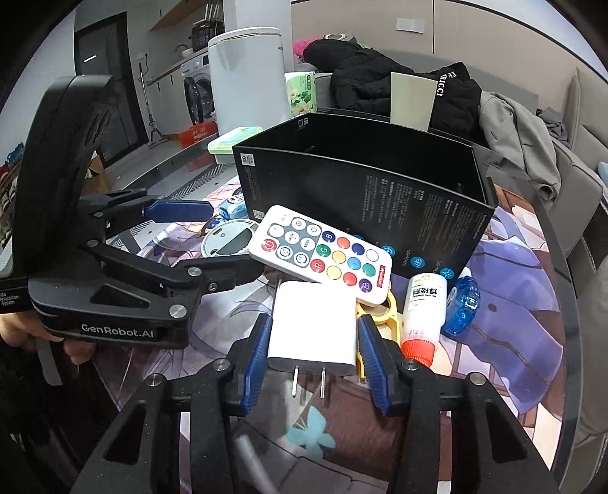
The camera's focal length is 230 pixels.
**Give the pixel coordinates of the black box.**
(361,198)

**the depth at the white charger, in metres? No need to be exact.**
The white charger sits about 0.11 m away.

